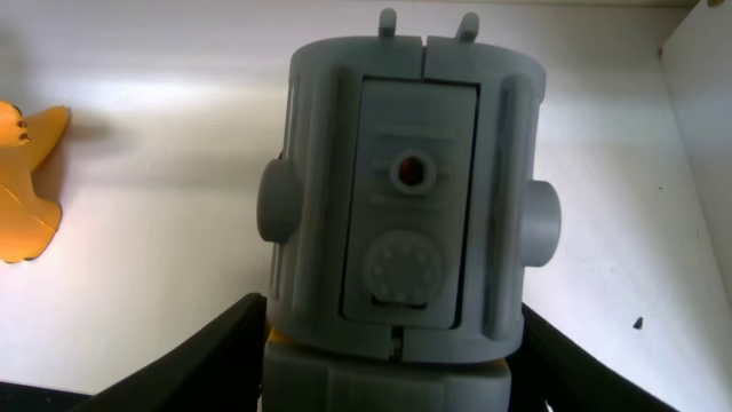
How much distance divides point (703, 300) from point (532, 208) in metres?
0.109

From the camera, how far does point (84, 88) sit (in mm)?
180

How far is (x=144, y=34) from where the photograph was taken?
193mm

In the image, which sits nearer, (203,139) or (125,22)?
(203,139)

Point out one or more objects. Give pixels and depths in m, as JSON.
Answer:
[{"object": "grey robot toy", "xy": [400, 195], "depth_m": 0.062}, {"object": "orange duck", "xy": [23, 183], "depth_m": 0.139}]

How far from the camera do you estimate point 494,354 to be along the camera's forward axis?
61 mm

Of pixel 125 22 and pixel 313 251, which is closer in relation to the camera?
pixel 313 251

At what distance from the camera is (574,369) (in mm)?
61

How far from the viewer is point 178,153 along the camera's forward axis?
16.0 cm

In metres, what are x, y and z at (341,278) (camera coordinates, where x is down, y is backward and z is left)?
(0.012, -0.062, 0.003)

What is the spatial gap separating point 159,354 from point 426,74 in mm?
125

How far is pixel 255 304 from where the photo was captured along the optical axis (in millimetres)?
89

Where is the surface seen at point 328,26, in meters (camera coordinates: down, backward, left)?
(-0.091, -0.186, 0.015)

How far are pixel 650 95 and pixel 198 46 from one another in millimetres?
211

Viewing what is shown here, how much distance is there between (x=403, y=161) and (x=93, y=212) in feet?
0.481

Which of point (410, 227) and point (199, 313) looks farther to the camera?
point (199, 313)

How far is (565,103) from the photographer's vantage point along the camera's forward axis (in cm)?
15.9

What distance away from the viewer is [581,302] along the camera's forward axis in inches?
4.94
